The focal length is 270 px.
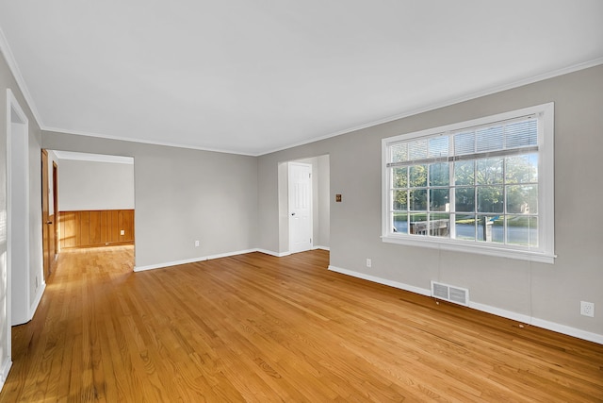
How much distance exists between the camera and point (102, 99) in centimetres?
303

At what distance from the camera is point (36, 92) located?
284 cm

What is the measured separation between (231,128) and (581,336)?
478cm

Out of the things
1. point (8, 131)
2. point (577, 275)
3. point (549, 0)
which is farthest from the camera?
point (577, 275)

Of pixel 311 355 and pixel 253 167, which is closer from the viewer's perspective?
pixel 311 355

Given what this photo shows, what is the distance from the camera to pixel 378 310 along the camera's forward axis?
10.3 ft

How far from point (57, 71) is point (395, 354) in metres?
3.84

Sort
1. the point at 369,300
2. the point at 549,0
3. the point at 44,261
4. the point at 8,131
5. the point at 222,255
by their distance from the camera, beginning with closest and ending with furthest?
the point at 549,0 → the point at 8,131 → the point at 369,300 → the point at 44,261 → the point at 222,255

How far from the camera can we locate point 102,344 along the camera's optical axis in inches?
96.1

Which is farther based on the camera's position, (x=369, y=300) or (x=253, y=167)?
(x=253, y=167)

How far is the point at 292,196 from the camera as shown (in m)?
6.22

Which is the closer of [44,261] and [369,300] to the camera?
[369,300]

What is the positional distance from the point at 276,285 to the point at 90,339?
223 cm

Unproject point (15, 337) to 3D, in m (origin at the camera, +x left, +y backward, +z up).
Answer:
(2.77, -2.58, -1.31)

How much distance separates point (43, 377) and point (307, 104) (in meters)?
3.46

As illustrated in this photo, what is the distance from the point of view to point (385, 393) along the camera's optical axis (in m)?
1.80

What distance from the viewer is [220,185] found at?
5965 mm

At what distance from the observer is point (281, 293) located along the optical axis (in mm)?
3705

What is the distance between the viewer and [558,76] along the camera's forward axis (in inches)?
99.6

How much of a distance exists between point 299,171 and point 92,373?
5013mm

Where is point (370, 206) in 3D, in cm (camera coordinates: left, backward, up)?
(-108, -416, -7)

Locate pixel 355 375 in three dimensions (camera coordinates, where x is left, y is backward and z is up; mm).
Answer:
(-405, -1990, -1296)

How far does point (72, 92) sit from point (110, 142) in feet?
6.52
